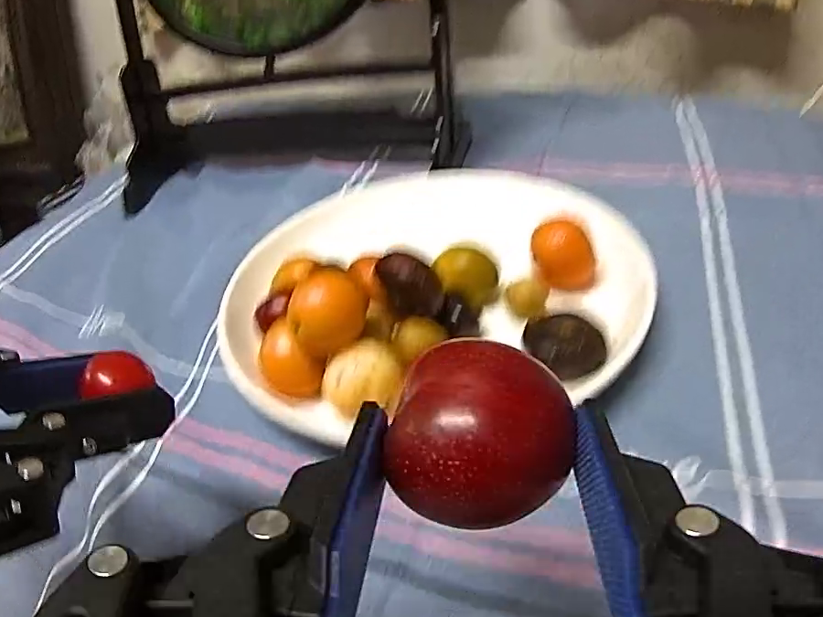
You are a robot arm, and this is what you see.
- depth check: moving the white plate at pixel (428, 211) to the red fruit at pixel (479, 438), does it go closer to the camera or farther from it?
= closer
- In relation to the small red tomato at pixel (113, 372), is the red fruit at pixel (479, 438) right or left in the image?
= right
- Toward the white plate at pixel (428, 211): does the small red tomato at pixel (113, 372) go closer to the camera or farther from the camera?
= farther
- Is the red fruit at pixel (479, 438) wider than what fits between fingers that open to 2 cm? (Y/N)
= Y
